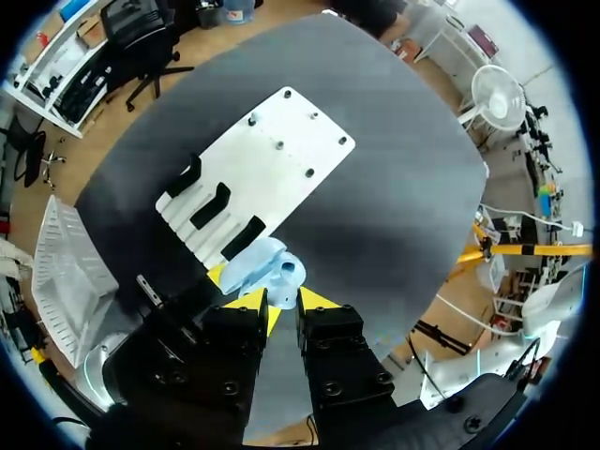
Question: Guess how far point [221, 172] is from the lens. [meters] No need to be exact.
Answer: The depth is 0.27 m.

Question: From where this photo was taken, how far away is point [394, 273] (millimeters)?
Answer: It's roughly 294 mm from the lens.

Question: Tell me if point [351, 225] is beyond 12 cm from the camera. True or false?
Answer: true

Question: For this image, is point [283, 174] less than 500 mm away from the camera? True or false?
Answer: true

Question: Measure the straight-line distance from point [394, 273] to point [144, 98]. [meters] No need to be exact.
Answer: The distance is about 1.73 m.

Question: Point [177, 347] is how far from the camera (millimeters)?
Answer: 116 mm, roughly.

